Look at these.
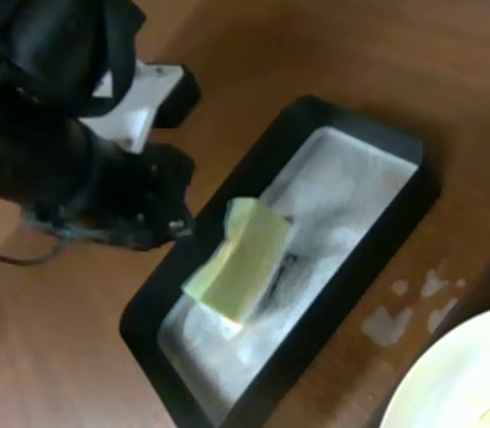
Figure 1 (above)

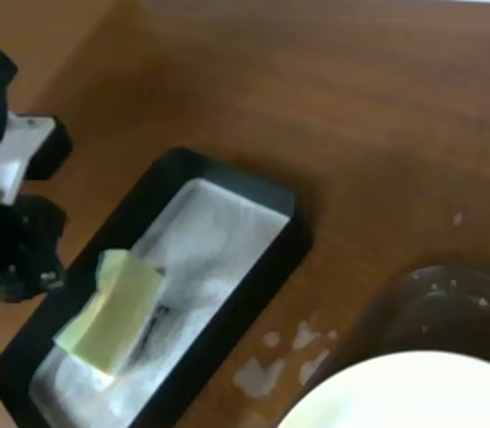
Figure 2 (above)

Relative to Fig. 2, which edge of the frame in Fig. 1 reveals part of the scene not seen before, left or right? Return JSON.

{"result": "left"}

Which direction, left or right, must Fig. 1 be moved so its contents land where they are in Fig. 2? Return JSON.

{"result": "left"}

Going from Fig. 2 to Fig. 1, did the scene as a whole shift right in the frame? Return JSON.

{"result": "yes"}

